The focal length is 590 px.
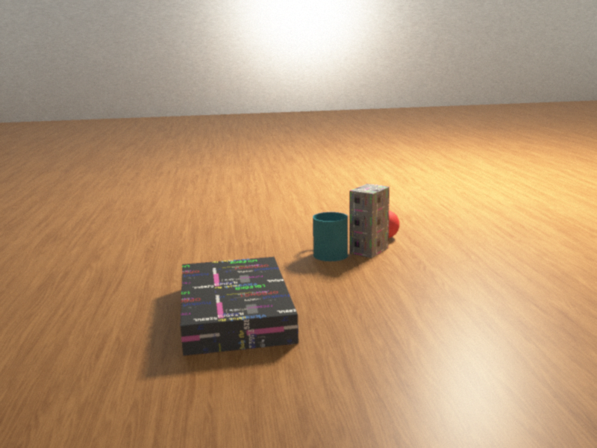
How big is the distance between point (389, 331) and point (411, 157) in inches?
67.53

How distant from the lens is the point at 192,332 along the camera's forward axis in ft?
3.295

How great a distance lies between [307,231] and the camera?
167.4cm

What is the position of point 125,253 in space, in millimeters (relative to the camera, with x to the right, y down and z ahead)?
(-444, 76, 1529)

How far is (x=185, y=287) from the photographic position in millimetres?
1154

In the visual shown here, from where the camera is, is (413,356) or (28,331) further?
(28,331)

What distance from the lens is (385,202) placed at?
146.3 centimetres

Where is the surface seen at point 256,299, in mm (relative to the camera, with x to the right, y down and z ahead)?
(-77, 139, 1091)

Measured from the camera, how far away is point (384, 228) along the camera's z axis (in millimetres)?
1480

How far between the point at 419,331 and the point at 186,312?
16.54 inches

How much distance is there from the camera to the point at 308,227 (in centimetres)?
170.8

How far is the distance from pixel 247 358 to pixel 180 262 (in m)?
0.516

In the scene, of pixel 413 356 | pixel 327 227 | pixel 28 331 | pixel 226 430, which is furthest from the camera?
pixel 327 227

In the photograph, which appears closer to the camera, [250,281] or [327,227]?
[250,281]

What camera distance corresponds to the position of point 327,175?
236.6cm

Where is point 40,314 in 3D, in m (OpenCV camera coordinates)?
(-0.515, 0.181, 1.187)

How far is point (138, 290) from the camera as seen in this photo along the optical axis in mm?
1295

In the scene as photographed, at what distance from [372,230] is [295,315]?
1.517 ft

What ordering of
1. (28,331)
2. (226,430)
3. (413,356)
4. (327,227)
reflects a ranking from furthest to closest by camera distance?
1. (327,227)
2. (28,331)
3. (413,356)
4. (226,430)

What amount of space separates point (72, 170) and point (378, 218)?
1.662m

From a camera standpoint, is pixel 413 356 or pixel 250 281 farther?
pixel 250 281

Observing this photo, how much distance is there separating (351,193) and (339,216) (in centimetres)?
7.4

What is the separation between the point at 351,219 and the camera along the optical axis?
1457 millimetres
